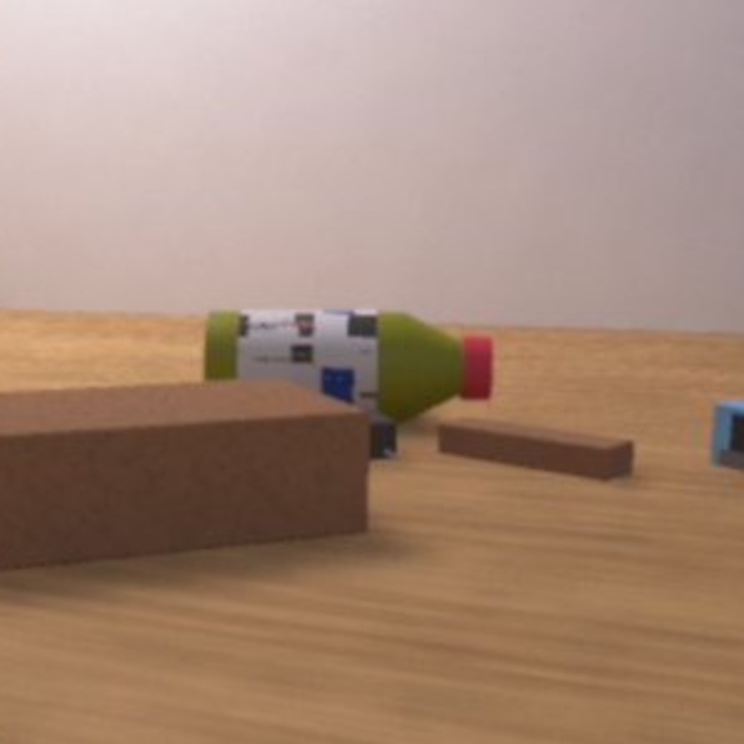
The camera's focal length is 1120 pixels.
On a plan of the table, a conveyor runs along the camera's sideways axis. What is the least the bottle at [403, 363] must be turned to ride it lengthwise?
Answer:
~1 degree
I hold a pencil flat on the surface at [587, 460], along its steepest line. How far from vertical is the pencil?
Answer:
~1 degree
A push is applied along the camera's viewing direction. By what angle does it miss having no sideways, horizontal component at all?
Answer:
~82 degrees
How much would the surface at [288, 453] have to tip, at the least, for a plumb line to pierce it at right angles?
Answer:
~90 degrees
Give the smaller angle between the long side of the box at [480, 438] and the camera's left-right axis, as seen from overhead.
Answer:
~39 degrees
